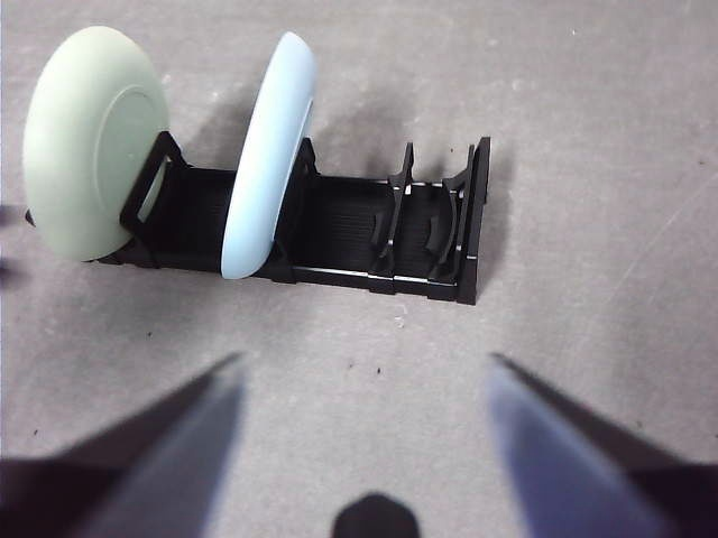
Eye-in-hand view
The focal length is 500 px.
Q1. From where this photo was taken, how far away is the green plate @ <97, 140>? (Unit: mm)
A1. 382

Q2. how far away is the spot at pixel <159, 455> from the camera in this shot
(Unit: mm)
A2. 84

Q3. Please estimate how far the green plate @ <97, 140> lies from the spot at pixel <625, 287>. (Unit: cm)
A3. 43.4

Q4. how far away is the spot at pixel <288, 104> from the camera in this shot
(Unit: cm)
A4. 33.0

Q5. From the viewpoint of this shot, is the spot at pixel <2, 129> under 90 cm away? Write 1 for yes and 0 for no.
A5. 1

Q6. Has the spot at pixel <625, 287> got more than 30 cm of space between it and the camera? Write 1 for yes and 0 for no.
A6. 1

